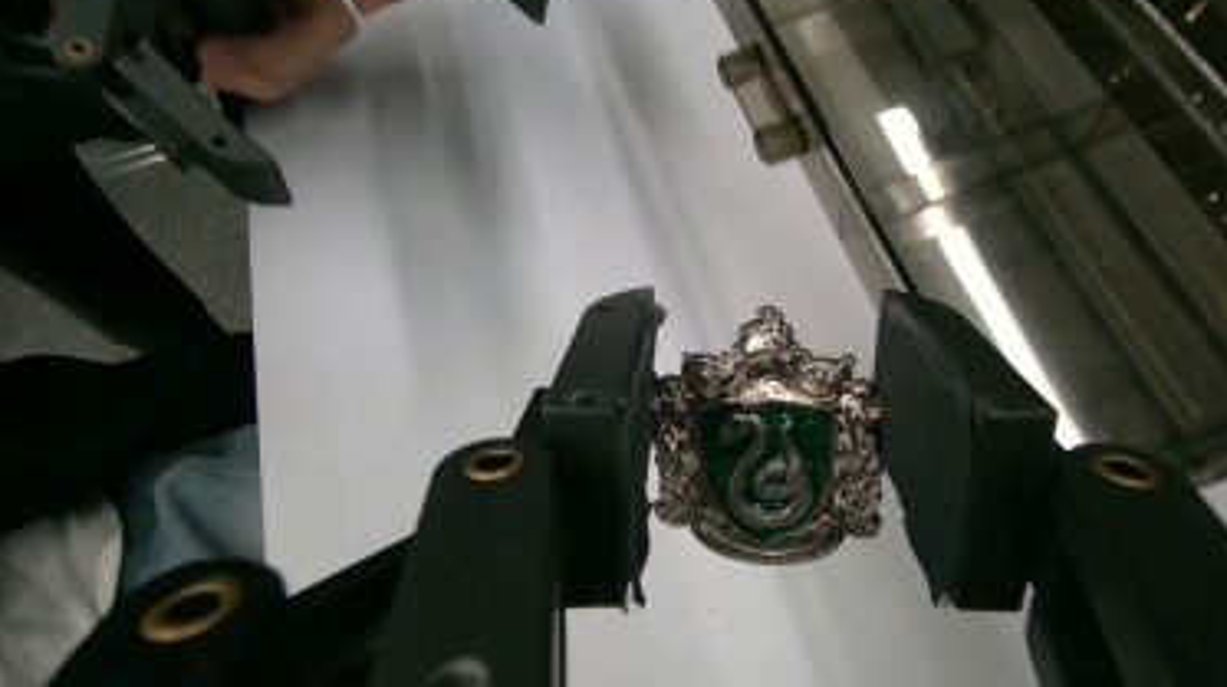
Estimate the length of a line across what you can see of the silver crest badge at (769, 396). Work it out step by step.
Actual span ≈ 3.1 cm
Edges: (769, 307), (769, 560)
Span in the image = 560 - 307 = 253 px
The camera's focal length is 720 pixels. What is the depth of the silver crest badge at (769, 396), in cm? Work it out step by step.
Depth = focal length · actual span / span in the image = 720 · 3.1 / 253 = 8.8 cm
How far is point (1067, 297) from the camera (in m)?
0.232
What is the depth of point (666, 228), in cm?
26.5
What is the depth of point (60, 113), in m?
0.171
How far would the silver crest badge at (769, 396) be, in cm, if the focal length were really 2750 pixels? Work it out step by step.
Depth = focal length · actual span / span in the image = 2750 · 3.1 / 253 = 33.7 cm
